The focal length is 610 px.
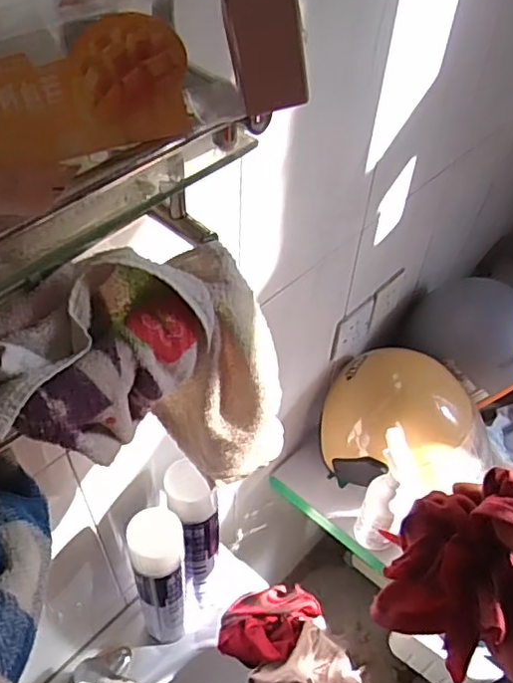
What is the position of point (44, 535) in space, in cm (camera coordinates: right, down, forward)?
(-14.6, 13.3, 40.8)

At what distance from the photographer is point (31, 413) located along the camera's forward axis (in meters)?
0.35

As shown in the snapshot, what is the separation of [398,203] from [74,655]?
0.80 meters

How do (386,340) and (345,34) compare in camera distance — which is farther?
(386,340)

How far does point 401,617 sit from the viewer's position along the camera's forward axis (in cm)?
40.4

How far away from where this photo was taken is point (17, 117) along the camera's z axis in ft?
0.96

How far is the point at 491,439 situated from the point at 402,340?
24.8 cm

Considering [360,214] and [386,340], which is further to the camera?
[386,340]

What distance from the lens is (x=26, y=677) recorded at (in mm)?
783

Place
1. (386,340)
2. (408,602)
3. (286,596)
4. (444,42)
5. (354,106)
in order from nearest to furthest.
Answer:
(408,602) → (354,106) → (444,42) → (286,596) → (386,340)

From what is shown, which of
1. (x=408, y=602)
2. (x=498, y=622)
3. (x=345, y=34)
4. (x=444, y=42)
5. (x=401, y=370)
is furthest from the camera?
(x=401, y=370)

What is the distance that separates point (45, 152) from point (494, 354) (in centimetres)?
94.2

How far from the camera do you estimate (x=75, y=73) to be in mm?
284

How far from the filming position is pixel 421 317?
116.1 centimetres

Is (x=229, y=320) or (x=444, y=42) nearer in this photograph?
(x=229, y=320)

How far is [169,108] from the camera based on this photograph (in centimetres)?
29.9

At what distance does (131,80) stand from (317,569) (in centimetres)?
159.8

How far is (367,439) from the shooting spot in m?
1.00

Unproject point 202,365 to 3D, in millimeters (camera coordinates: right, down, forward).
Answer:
(-40, 19, 454)

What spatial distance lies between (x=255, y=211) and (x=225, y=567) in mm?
577

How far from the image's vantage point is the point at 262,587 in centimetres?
94.6

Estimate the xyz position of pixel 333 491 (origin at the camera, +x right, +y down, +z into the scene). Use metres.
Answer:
(0.134, 0.262, 1.042)

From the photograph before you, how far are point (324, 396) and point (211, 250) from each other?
0.66 m
